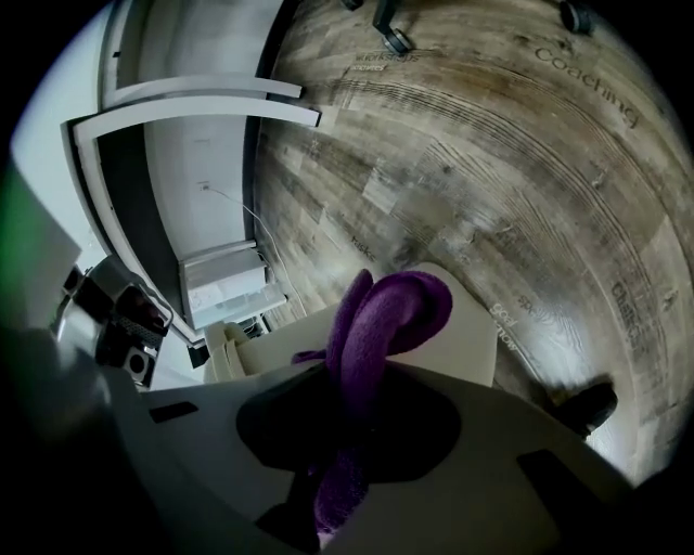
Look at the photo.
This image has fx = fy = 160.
Between the purple cloth at (385,313) and the spot at (267,292), the one more in the foreground is the purple cloth at (385,313).
The depth of the spot at (271,254) is 116 cm.
Looking at the spot at (482,250) and the spot at (213,241), the one further back is the spot at (213,241).
